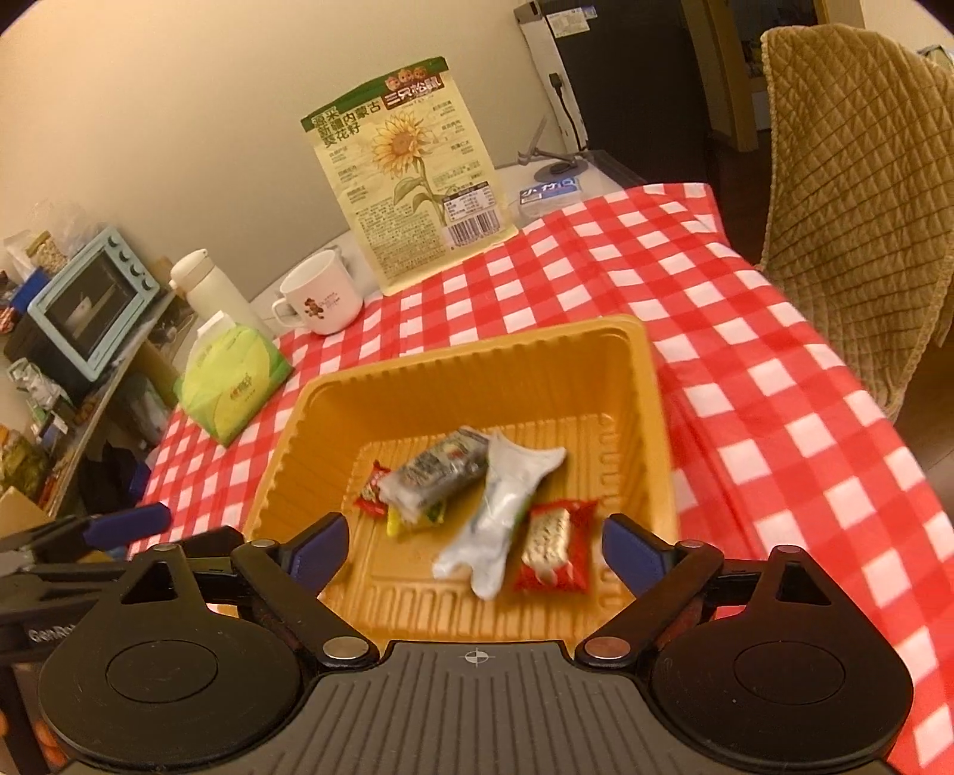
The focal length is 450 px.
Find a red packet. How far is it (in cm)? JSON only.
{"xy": [554, 561], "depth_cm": 22.6}
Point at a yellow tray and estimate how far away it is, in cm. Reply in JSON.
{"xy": [578, 386], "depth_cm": 30.2}
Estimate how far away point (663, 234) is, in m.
0.422
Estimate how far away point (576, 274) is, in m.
0.425
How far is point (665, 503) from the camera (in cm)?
18.9
